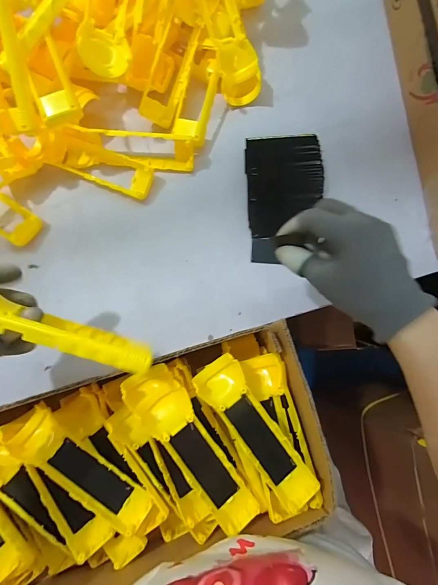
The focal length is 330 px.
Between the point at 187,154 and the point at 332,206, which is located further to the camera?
the point at 187,154

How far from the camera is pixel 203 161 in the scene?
0.423 meters

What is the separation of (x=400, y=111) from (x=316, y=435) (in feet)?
1.395

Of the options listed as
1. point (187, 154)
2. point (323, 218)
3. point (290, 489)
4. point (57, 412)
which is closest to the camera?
point (323, 218)

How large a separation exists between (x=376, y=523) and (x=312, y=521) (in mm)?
482

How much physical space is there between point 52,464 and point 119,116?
0.434 m

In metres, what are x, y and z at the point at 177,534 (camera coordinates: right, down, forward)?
(-0.047, 0.279, 0.375)

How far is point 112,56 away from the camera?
0.352 meters

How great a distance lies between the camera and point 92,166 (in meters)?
0.420

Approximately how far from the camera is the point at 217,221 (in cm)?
40.7

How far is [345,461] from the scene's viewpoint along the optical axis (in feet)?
2.522

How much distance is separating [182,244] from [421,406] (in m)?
0.297

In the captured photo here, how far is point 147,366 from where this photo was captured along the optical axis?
0.947ft

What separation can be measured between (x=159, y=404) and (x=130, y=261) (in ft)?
0.583

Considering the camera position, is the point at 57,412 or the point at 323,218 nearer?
the point at 323,218

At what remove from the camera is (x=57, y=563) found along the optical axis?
1.210ft

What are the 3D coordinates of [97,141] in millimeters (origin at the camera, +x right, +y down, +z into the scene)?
(-150, -186, 402)

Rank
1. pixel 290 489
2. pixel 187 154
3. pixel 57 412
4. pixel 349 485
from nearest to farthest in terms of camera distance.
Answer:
1. pixel 290 489
2. pixel 57 412
3. pixel 187 154
4. pixel 349 485

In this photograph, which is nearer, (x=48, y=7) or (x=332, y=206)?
(x=332, y=206)

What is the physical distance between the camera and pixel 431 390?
25.9 centimetres

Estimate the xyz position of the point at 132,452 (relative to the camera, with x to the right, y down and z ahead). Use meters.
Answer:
(-0.093, 0.172, 0.350)

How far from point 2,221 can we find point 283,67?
1.411ft

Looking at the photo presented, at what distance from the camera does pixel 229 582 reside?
22.2 centimetres
